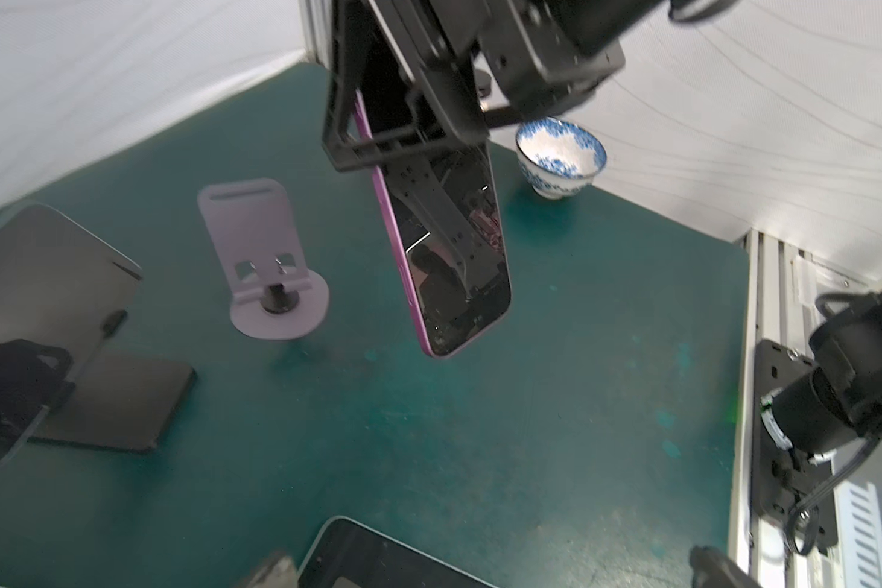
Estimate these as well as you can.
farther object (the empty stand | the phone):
the empty stand
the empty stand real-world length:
5 inches
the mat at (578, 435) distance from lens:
14 inches
